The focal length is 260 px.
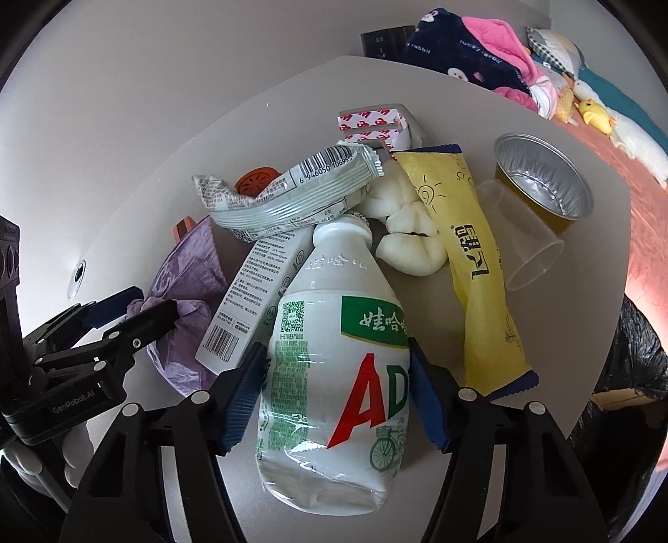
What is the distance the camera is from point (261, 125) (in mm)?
250

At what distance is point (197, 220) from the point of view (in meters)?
0.200

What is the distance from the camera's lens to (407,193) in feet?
0.438

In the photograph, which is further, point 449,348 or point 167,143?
point 167,143

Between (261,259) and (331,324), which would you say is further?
(261,259)

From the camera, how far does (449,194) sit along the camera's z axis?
0.109m

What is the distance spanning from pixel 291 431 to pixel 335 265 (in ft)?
0.230

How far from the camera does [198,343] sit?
12.7 centimetres

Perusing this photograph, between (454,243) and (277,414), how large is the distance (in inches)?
4.02

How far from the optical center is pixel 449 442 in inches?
2.39

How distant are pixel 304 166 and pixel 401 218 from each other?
0.191ft

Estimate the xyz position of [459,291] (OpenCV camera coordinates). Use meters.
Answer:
(0.061, 0.005, 0.115)

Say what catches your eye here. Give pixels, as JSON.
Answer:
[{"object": "black bin bag", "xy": [626, 355]}]

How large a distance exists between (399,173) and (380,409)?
0.403 ft

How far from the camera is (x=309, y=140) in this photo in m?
0.215

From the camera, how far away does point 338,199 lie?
114 millimetres

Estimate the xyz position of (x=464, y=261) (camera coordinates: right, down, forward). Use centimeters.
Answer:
(5.5, -0.9, 10.0)

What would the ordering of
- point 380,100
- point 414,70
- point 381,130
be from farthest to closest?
point 414,70 > point 380,100 > point 381,130
